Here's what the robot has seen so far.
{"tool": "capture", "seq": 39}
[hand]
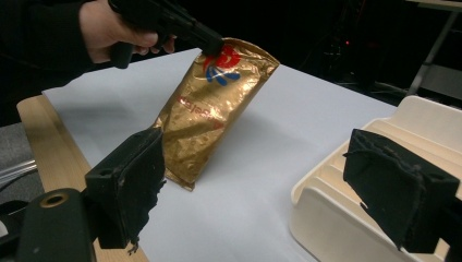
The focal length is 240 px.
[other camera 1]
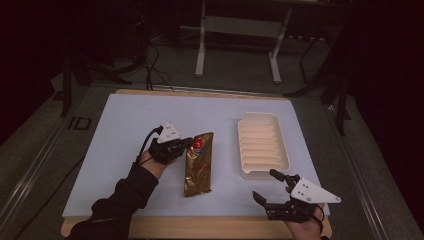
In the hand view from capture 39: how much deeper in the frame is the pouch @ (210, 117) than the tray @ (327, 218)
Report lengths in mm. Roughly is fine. approximately 110 mm
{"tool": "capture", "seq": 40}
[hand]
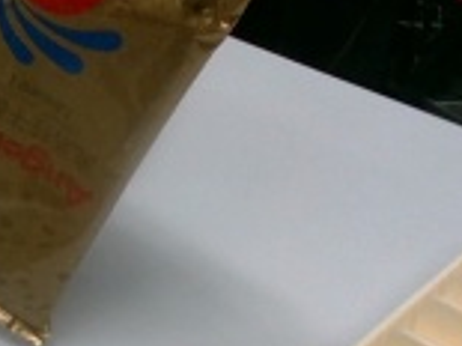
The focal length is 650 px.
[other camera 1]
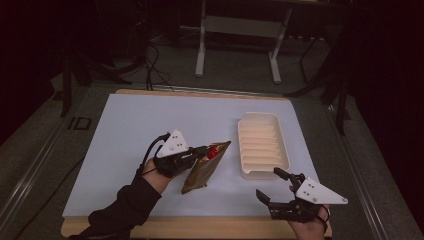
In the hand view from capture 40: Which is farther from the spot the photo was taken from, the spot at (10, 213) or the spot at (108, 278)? the spot at (108, 278)
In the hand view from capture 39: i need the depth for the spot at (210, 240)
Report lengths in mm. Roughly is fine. approximately 233 mm
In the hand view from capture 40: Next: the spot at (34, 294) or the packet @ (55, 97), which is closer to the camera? the packet @ (55, 97)
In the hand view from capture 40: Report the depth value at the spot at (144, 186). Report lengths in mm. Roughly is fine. approximately 437 mm
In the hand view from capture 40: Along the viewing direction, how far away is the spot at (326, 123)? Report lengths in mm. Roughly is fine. approximately 545 mm
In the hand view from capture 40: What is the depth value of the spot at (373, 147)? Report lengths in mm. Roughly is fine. approximately 515 mm
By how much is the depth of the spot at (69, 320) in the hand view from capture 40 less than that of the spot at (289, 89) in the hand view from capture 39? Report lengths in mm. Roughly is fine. 183 mm
